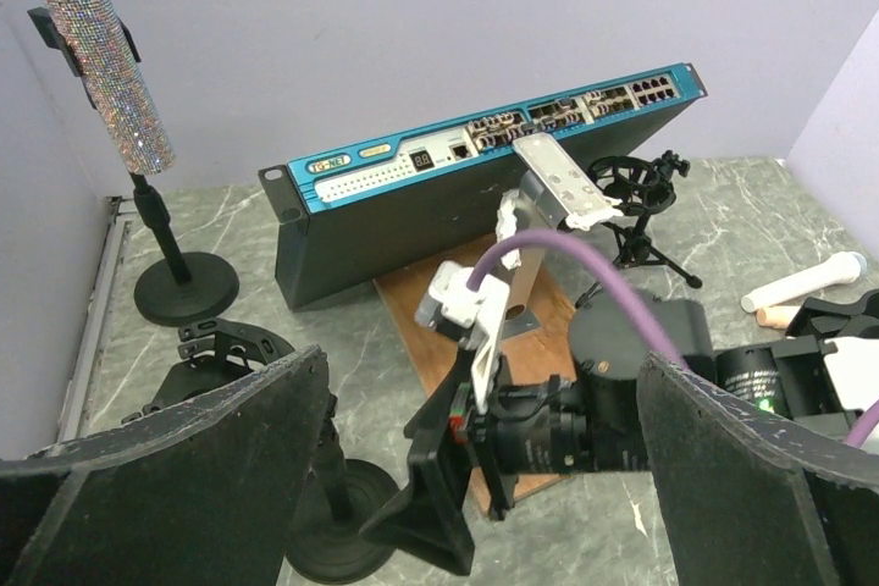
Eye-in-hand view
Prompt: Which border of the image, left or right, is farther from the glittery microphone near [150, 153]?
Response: right

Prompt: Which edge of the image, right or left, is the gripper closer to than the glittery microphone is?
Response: right

